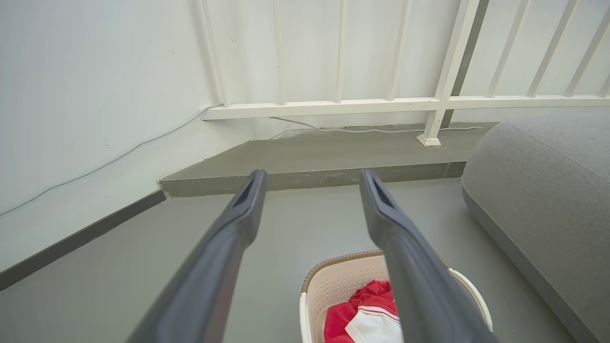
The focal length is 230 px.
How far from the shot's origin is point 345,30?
0.694 meters

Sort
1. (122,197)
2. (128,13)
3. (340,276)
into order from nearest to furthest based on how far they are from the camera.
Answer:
(340,276) → (128,13) → (122,197)

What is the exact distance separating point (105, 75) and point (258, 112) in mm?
419

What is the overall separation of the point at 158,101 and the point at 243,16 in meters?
0.397

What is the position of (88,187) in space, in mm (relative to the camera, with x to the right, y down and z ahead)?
(-592, 66, 619)

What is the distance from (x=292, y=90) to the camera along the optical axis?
102.3 cm

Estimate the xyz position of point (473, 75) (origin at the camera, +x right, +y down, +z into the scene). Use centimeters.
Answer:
(76.1, -39.6, 101.3)

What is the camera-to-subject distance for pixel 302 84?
102.4 centimetres

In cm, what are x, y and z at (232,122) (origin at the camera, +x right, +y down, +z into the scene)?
(-27.6, -15.9, 90.2)

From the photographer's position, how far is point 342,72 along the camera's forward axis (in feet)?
2.521

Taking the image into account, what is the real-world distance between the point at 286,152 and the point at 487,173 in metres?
0.637

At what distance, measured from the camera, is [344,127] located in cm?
110.2

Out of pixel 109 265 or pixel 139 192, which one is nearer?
pixel 109 265

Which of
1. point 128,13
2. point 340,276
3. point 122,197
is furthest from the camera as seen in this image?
point 122,197

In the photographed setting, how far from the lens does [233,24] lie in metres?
0.755

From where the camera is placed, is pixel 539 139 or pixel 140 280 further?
pixel 140 280

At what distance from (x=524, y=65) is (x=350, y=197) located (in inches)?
33.89

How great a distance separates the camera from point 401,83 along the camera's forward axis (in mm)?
1054

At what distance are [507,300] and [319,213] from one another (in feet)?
1.657

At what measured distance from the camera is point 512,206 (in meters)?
0.505

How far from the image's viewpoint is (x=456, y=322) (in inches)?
1.97

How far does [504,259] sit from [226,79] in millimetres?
996
